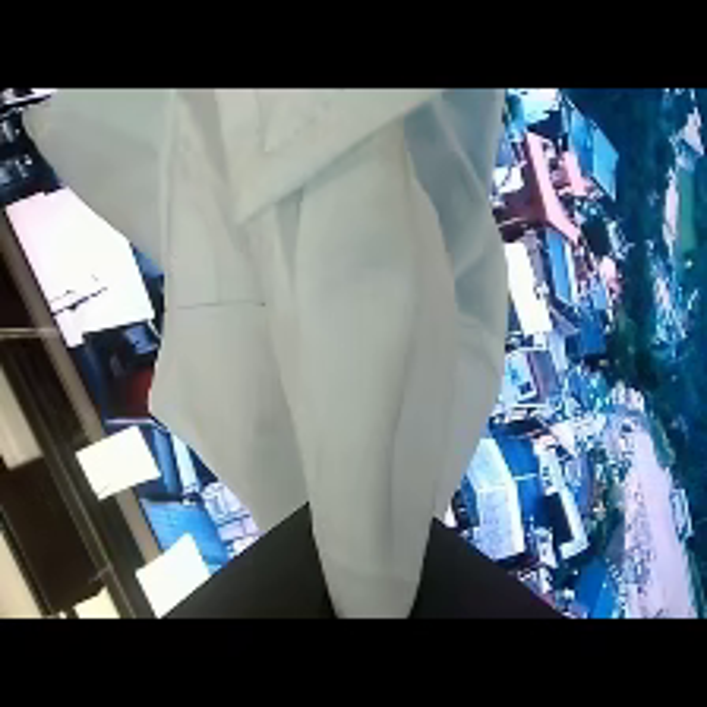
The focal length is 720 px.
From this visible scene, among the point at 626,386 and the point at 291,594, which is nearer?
the point at 291,594

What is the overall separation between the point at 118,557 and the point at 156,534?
30mm

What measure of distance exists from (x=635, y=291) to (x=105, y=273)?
1.178 ft

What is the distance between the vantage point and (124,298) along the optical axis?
0.484 m

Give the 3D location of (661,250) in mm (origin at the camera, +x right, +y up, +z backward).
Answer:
(239, 96, -492)

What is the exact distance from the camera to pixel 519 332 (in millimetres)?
500

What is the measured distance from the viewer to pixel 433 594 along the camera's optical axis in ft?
0.359

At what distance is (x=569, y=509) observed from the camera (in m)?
0.517

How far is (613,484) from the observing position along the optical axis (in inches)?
20.26

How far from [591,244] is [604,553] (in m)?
0.219

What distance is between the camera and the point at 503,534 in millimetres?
519

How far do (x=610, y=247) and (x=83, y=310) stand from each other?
358mm

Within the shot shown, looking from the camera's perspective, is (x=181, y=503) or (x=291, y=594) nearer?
(x=291, y=594)

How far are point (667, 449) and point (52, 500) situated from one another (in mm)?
431

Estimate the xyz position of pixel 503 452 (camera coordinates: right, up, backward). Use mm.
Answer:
(138, -42, -512)

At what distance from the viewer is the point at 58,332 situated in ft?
1.595

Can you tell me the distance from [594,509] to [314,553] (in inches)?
17.50

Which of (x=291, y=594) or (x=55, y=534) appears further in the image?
(x=55, y=534)

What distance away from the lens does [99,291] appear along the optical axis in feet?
1.585

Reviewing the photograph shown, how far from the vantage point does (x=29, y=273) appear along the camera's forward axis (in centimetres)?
48.0

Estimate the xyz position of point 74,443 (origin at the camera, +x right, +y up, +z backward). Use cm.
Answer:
(-16.1, -3.5, -49.7)
